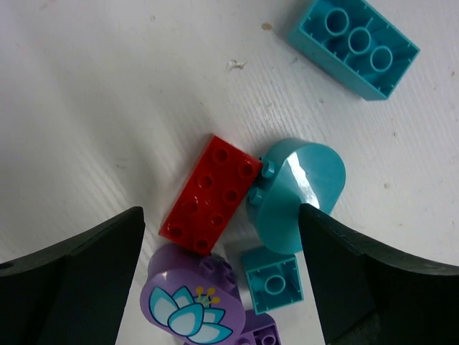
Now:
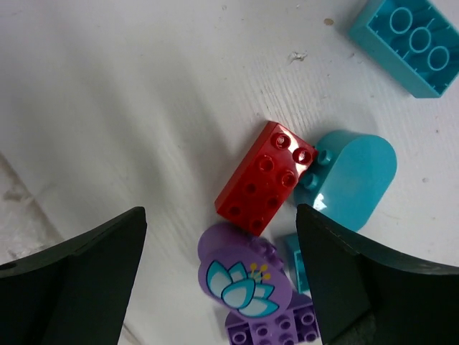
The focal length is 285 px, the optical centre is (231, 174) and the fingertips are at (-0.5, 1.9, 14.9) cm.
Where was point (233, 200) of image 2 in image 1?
[174, 221]
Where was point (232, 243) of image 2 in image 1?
[174, 267]
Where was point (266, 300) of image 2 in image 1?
[217, 326]
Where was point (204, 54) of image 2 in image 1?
[136, 67]
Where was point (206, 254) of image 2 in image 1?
[149, 279]
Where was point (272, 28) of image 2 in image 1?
[207, 36]
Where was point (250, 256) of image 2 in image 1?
[195, 280]
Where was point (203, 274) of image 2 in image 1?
[145, 302]
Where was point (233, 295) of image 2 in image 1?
[180, 321]
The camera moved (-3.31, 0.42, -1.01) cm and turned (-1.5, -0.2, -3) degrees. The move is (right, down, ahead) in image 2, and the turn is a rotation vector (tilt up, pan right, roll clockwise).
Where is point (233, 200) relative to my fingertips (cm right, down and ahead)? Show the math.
In image 1: (174, 221)
Lens distortion: small
Corrected for the turn = (174, 221) rotated by (1.5, 0.2, 3) degrees = (173, 210)
Shift in x = 173 − 233 = -60 px
Pixels from centre = 173 − 231 = -58 px
Depth = (focal length × move right − pixels from centre × move ahead) / shift = (285 × (-3.31) − (-58) × (-1.01)) / (-60) = (-943.35 − 58.58) / (-60) = -1001.93 / (-60) = 16.7 cm
Right of the camera = (x − centre x) × depth / focal length = (233 − 231) × 16.7 / 285 = 0.1 cm
Down from the camera = (y − centre y) × depth / focal length = (200 − 174) × 16.7 / 285 = 1.5 cm
Offset = (right, down, depth) − fingertips = (0.1, 1.5, 16.7) − (-0.5, 1.9, 14.9) = (0.6, -0.4, 1.8) cm
Would closing now pinch that exact spot? maybe
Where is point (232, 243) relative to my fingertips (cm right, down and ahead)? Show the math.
In image 1: (174, 267)
Lens distortion: small
Corrected for the turn = (174, 267) rotated by (1.5, 0.2, 3) degrees = (171, 256)
Shift in x = 171 − 232 = -61 px
Pixels from centre = 171 − 231 = -60 px
Depth = (focal length × move right − pixels from centre × move ahead) / shift = (285 × (-3.31) − (-60) × (-1.01)) / (-61) = (-943.35 − 60.6) / (-61) = -1003.95 / (-61) = 16.5 cm
Right of the camera = (x − centre x) × depth / focal length = (232 − 231) × 16.5 / 285 = 0.1 cm
Down from the camera = (y − centre y) × depth / focal length = (243 − 174) × 16.5 / 285 = 4.0 cm
Offset = (right, down, depth) − fingertips = (0.1, 4.0, 16.5) − (-0.5, 1.9, 14.9) = (0.6, 2.1, 1.6) cm
Would closing now pinch that exact spot? no
